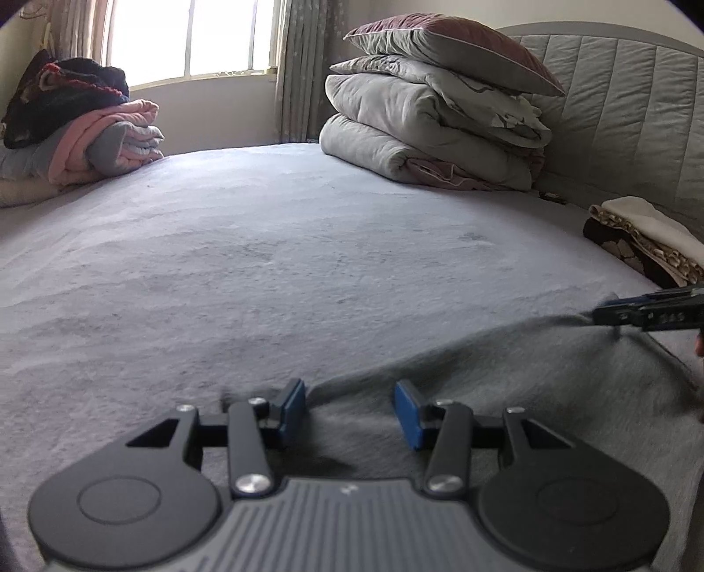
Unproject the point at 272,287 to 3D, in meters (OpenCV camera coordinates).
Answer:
(-0.066, -0.019, 0.278)

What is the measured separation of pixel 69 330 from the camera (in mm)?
201

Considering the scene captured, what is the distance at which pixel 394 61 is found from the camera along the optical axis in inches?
27.01

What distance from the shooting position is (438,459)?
6.6 cm

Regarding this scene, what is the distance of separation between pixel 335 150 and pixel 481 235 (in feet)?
2.211

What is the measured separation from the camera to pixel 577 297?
0.985 ft

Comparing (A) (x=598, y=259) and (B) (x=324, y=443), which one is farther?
(A) (x=598, y=259)

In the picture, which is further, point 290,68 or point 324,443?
point 290,68

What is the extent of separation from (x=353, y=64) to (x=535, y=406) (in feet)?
3.630

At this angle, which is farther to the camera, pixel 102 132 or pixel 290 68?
pixel 290 68

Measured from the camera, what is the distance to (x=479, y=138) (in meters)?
0.689

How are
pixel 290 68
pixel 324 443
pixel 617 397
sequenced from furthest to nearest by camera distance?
pixel 290 68
pixel 617 397
pixel 324 443

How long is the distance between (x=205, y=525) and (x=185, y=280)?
0.277m

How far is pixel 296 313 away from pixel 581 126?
988 mm

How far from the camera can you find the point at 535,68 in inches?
20.66

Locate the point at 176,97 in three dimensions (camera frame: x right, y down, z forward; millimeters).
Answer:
(-1253, -1537, 1777)

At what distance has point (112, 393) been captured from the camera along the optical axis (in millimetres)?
158

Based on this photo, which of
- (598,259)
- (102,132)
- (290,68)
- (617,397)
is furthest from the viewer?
(290,68)

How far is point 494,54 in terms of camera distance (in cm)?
49.4

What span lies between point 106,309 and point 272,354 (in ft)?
0.541

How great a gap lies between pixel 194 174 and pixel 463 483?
3.019ft

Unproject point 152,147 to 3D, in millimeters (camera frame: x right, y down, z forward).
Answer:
(-817, -669, 1063)

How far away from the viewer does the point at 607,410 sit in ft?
0.497
